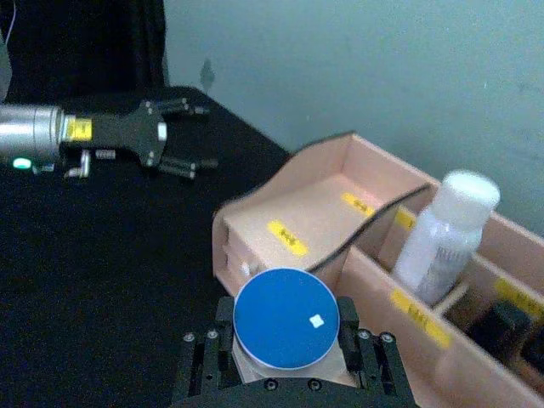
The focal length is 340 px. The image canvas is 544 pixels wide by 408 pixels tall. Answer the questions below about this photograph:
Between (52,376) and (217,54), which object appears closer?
(52,376)

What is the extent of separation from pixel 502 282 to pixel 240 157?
434 mm

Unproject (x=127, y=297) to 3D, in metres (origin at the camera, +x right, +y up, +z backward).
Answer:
(-0.147, -0.096, -0.343)

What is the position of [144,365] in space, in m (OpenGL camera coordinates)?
(-0.109, -0.142, -0.291)

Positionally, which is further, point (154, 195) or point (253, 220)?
point (154, 195)

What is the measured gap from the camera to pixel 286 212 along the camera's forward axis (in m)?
0.348

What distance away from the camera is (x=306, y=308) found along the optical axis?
0.152 m

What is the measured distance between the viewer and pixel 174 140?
60.8 cm

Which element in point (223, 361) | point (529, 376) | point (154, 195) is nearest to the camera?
point (223, 361)

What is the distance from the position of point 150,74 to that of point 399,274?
87.6 centimetres

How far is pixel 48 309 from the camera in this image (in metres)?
0.323

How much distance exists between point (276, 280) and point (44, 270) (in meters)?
0.318

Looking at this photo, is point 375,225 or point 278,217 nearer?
point 375,225

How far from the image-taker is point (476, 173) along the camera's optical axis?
38.2cm

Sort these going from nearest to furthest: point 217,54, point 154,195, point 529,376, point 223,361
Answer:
point 223,361
point 529,376
point 154,195
point 217,54

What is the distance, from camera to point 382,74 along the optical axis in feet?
1.423

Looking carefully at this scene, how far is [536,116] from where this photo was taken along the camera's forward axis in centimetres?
32.2

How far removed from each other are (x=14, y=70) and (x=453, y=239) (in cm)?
89.4

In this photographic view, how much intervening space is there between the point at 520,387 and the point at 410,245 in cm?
10.6

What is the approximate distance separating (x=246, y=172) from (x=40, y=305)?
0.332 metres

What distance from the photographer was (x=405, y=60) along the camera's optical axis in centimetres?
40.4

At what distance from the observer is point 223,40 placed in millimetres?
684

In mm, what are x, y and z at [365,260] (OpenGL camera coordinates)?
(79, -46, -274)
